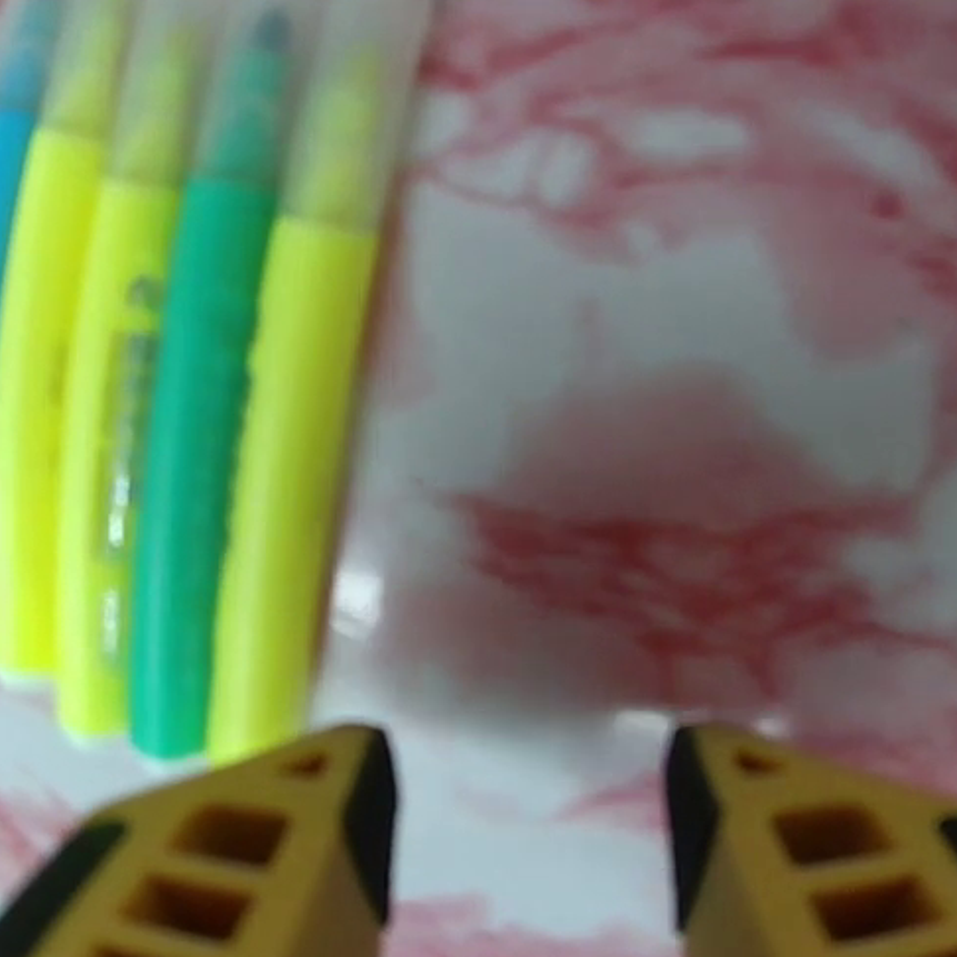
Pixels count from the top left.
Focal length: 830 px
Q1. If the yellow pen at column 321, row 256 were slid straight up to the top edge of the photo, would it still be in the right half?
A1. no

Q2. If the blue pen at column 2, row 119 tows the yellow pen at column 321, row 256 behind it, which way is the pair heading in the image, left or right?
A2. left

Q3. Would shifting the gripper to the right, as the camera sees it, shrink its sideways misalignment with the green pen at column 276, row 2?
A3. no

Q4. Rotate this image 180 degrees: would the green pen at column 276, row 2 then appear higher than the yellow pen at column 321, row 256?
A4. no

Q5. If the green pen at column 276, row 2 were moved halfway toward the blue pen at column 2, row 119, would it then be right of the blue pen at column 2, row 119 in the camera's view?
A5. yes

